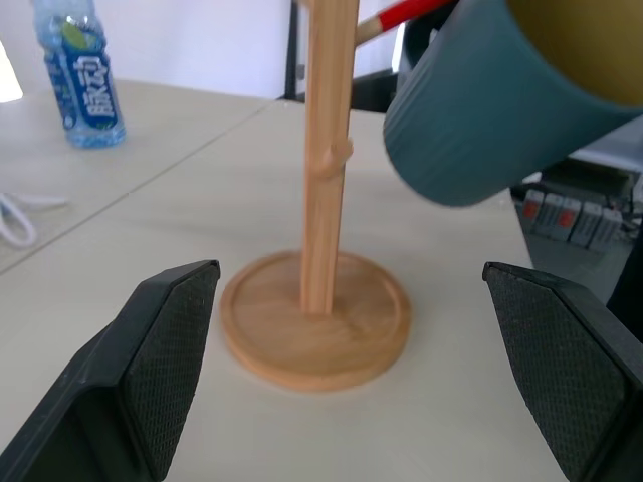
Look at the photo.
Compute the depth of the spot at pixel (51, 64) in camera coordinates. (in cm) 43.8
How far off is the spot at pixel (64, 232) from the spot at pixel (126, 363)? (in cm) 32.7
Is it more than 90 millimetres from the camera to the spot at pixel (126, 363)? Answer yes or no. No.
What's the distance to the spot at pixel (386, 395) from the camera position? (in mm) 220
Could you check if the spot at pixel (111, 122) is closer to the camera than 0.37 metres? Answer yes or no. No.
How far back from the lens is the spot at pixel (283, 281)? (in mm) 279
